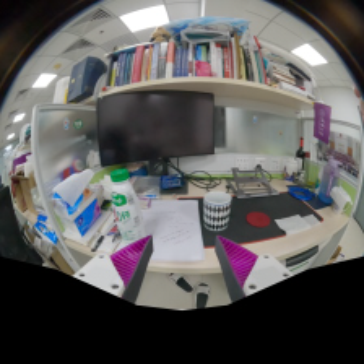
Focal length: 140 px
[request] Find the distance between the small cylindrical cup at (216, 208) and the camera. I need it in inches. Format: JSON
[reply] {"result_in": 14}
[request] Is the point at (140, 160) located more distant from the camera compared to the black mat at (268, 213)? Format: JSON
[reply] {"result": true}
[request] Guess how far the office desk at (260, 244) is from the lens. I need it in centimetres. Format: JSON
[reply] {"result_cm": 31}
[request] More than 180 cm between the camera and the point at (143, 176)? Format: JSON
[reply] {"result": false}
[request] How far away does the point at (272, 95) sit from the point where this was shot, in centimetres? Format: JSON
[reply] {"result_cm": 47}
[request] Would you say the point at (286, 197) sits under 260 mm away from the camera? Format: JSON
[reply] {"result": false}
